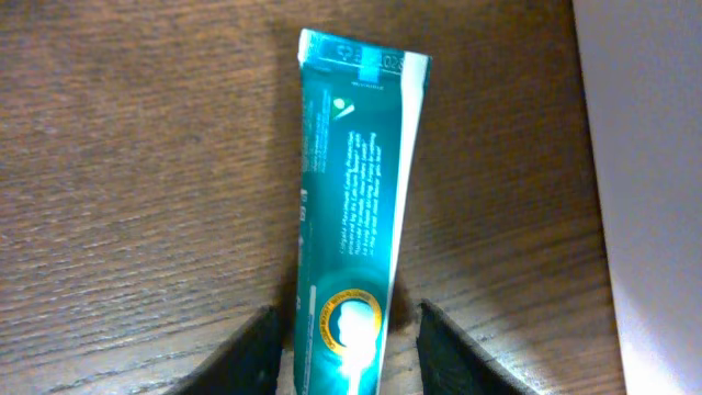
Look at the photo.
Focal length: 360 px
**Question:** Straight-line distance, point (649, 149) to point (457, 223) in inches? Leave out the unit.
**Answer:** 2.0

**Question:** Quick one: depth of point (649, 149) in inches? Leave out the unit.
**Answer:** 3.5

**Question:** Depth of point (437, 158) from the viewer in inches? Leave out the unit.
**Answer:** 4.1

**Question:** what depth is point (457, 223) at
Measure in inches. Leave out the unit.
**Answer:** 4.1

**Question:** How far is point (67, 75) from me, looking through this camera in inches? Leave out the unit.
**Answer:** 3.6

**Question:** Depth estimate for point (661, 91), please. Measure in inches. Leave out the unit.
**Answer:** 3.3

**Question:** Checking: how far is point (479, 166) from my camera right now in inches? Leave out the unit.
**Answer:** 4.1

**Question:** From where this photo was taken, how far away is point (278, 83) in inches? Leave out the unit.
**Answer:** 3.9

